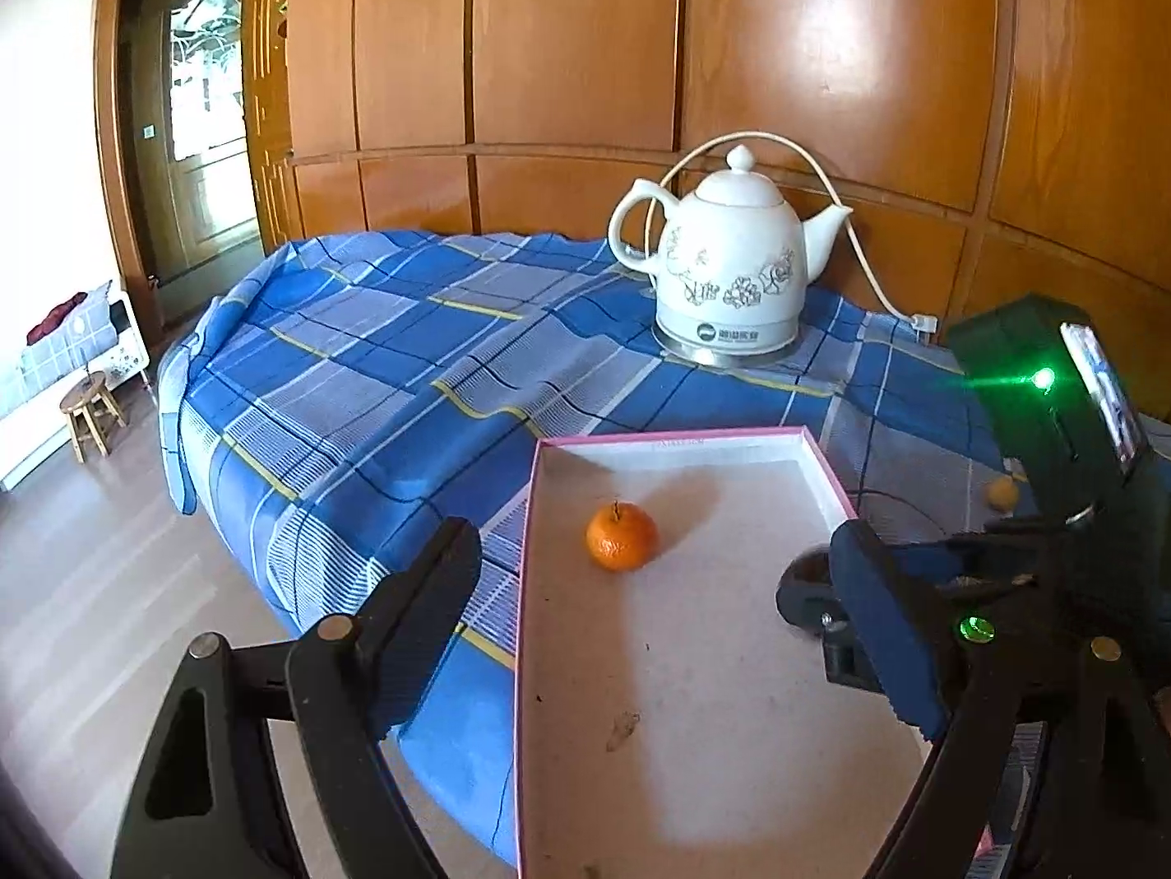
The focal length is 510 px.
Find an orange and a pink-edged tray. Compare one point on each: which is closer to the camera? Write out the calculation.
Orange: pixel (618, 535), depth ~ 26.1 cm
Pink-edged tray: pixel (687, 736), depth ~ 19.3 cm
Compare the depths: 19.3 < 26.1
Closer to the camera: pink-edged tray
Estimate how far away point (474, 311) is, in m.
0.565
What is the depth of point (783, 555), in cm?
28.7
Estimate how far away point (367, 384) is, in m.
0.435
